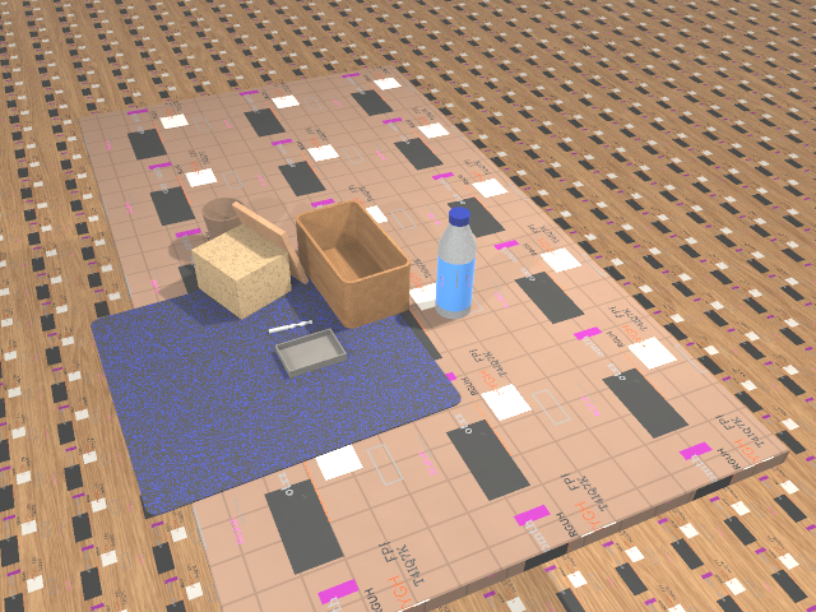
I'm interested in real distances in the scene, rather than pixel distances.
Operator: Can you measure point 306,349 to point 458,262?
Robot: Approx. 24.9 centimetres.
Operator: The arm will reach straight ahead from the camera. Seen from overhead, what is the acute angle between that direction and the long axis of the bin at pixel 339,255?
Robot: Approx. 29 deg.
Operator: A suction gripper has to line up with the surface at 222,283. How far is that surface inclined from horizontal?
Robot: Approx. 90 deg.
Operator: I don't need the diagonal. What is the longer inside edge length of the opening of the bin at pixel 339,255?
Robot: Approx. 18.6 centimetres.
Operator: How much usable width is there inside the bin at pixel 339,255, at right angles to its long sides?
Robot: Approx. 10.1 centimetres.
